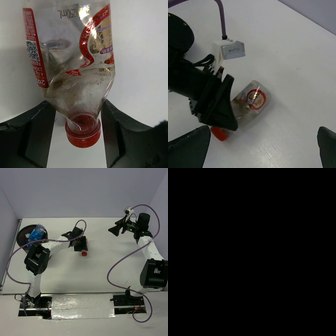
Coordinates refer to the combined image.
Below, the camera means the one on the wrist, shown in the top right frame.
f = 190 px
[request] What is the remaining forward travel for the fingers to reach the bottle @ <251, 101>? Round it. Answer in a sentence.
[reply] The approach-axis offset between the TCP and the bottle @ <251, 101> is 19cm.
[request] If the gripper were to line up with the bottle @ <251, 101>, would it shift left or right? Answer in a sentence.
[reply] To line up with the bottle @ <251, 101>, the gripper must shift left.
